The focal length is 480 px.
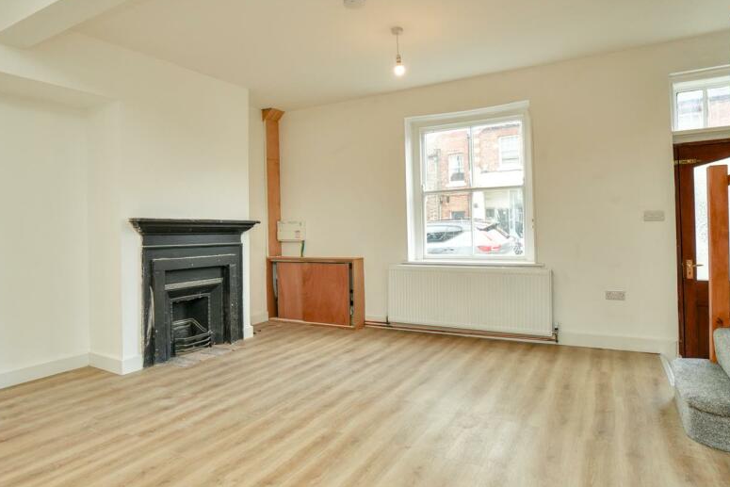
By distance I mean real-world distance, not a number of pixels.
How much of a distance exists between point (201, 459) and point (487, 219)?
13.2 ft

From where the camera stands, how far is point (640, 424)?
9.92 feet

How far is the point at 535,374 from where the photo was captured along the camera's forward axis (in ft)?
13.3

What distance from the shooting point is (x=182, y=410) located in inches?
127

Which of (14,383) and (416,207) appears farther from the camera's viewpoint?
(416,207)

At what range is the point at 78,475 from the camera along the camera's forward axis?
235 centimetres

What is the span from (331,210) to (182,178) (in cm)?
215

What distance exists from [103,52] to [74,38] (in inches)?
9.6

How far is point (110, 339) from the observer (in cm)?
418

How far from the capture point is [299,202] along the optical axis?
6.51 metres

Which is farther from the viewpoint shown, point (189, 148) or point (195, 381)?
point (189, 148)

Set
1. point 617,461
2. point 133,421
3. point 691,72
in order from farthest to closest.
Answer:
point 691,72, point 133,421, point 617,461

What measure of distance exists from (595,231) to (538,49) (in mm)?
1867

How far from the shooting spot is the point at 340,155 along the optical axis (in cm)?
619

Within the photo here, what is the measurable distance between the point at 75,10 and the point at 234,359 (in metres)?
3.09

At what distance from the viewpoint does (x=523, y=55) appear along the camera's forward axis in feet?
15.6

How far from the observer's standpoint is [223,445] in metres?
2.70

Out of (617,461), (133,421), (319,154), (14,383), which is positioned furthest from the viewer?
(319,154)

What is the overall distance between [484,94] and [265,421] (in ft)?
13.6

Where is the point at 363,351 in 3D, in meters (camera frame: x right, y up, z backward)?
(-0.03, -1.08, -4.80)

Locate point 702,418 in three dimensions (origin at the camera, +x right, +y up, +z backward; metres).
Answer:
(1.84, -0.96, -2.75)

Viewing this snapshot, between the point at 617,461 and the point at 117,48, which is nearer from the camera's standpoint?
the point at 617,461

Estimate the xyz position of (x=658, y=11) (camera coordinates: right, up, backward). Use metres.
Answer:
(2.32, 1.84, -3.91)
